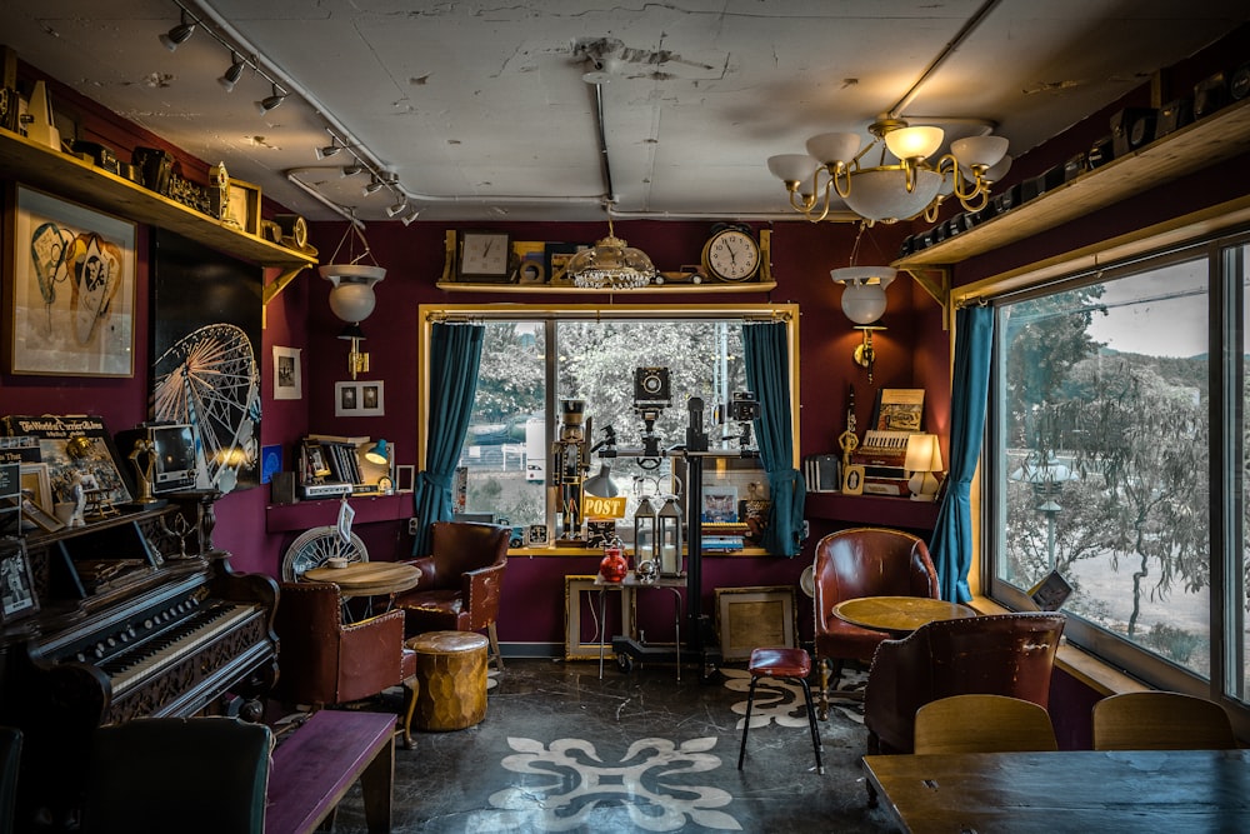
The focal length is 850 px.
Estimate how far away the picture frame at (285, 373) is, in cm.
576.2
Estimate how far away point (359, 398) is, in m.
6.105
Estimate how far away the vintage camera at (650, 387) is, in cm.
590.2
